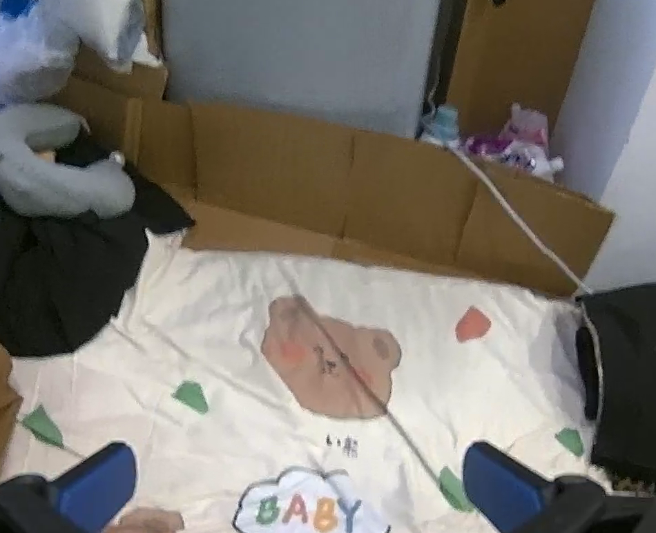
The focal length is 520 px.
Query: What's the camera-distance offset of point (300, 24) beyond point (431, 482), in cm? Return JSON.
Result: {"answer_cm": 17.4}
Query: camera to point (11, 253) distance pls
In cm, please. Return JSON.
Result: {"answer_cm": 69.2}
Query: Give an estimate of the distance between point (419, 151) and point (11, 253). In cm, please. Return JSON.
Result: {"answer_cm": 67.2}
